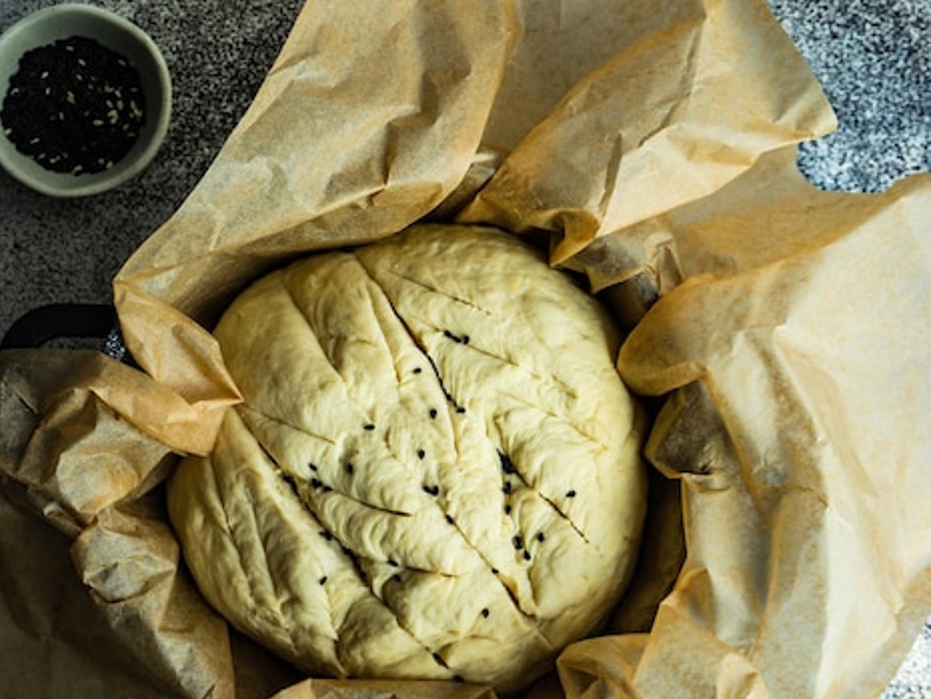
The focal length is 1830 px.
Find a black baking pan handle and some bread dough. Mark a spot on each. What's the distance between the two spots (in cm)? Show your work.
Black baking pan handle: at (61, 323), depth ≈ 77.1 cm
Bread dough: at (417, 461), depth ≈ 70.7 cm
Gap in the image plane ≈ 15.7 cm
Depth gap = 77.1 - 70.7 = 6.4 cm
Distance = √(gap in the image plane² + depth gap²) = √(15.7² + 6.4²) = 17.0 cm
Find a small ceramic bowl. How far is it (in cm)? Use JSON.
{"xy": [47, 37], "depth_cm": 84.5}
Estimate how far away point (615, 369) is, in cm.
72.7
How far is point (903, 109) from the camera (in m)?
0.848
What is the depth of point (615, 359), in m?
0.730
